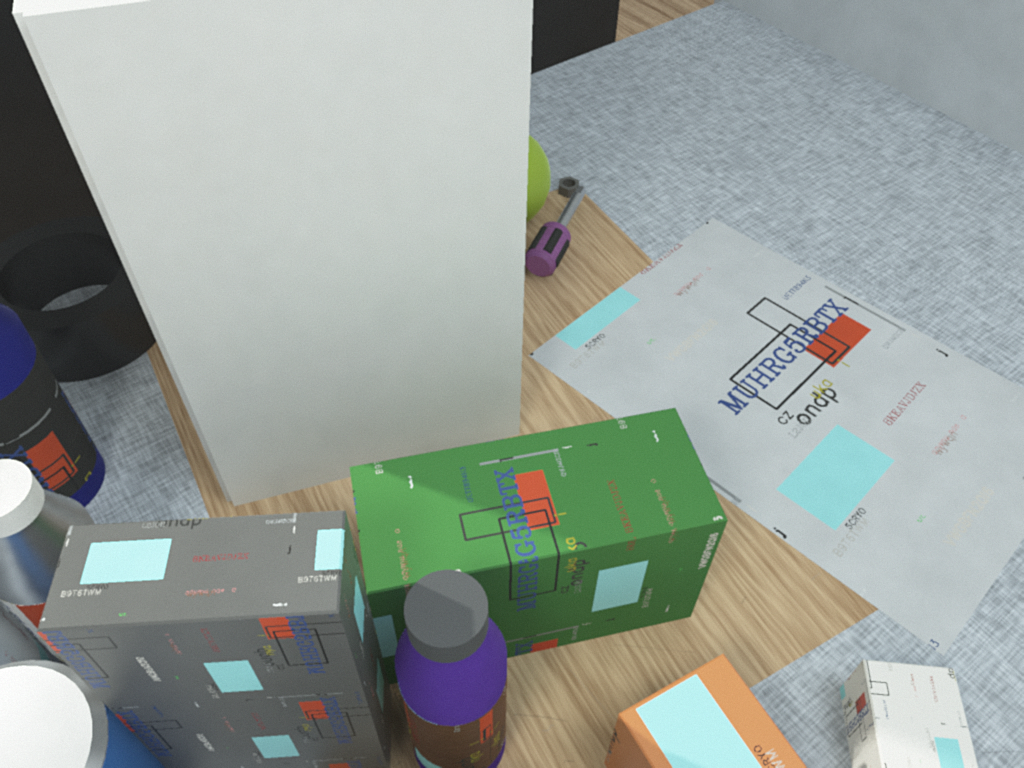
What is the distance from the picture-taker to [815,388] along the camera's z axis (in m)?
0.557

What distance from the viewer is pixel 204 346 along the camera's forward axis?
0.398m

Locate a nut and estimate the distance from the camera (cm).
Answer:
(567, 186), 69.5 cm

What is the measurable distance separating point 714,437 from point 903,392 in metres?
0.135

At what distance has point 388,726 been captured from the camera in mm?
399

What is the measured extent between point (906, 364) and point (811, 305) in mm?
76

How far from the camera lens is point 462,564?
1.182 ft

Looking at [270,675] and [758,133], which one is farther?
[758,133]

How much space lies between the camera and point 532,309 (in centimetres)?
60.2

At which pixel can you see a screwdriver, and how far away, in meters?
(553, 240), 0.612 meters

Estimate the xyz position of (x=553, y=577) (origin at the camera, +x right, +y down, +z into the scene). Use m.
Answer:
(0.019, 0.086, 0.379)

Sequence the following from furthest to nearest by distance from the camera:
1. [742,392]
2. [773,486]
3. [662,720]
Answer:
[742,392]
[773,486]
[662,720]

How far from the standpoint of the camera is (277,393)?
436 mm

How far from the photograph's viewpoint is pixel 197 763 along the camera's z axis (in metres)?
0.364

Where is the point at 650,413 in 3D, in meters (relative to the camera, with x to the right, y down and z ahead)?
(0.068, 0.014, 0.415)

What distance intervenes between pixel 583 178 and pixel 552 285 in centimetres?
13.4

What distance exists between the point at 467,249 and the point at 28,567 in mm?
234

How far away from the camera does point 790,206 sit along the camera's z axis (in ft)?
2.242

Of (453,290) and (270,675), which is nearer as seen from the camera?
(270,675)
